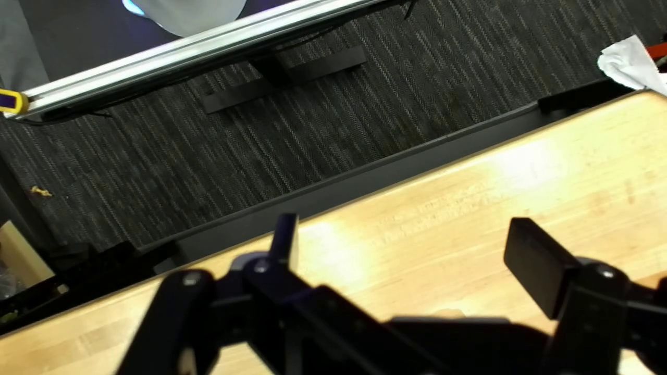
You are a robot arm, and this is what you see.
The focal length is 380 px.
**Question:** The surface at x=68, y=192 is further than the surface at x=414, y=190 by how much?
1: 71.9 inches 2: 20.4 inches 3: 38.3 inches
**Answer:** 3

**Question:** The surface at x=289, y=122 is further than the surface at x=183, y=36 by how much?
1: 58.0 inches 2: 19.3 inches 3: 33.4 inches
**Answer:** 3

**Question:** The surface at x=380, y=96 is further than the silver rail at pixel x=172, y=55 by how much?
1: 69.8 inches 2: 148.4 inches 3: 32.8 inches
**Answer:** 3

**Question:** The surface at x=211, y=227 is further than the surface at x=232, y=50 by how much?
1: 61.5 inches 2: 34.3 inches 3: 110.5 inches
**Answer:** 2

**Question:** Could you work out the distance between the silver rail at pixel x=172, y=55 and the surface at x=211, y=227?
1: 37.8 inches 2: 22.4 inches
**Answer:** 1

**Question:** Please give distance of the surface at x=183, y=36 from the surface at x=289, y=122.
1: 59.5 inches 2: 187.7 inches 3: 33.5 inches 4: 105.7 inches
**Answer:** 3

